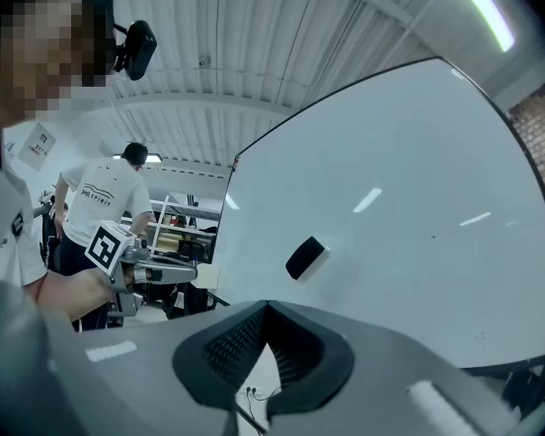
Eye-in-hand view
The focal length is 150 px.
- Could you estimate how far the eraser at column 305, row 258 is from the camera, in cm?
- 36.6 centimeters
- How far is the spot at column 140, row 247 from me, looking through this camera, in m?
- 0.213 meters
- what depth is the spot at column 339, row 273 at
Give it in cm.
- 31.6 centimeters
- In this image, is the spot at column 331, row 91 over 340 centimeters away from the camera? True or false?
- false
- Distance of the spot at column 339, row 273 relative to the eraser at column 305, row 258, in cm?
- 9.0 centimeters
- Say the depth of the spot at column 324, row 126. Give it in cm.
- 52.1 centimeters
